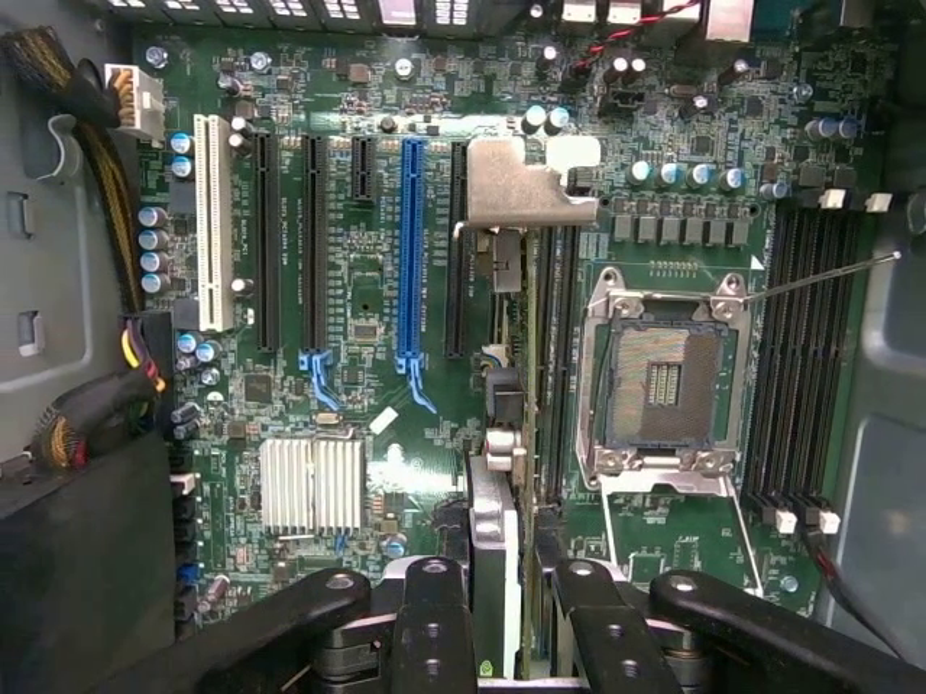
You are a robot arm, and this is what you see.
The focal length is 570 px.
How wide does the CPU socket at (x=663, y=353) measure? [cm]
Roughly 7.7 centimetres.
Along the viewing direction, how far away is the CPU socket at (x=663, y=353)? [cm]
Approximately 25.6 centimetres.
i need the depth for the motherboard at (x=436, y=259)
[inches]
About 9.7 inches from the camera.
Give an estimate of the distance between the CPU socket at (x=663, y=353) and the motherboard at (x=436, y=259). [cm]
approx 11.0 centimetres
